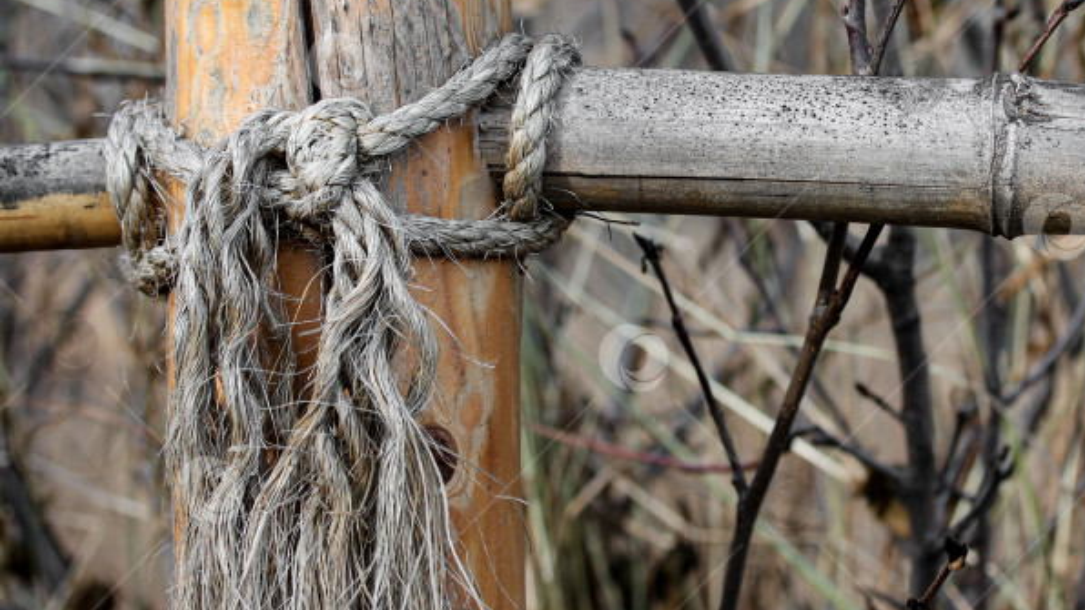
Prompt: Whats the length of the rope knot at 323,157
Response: 3.5 centimeters

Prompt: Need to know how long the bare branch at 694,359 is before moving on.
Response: 9.4 centimeters

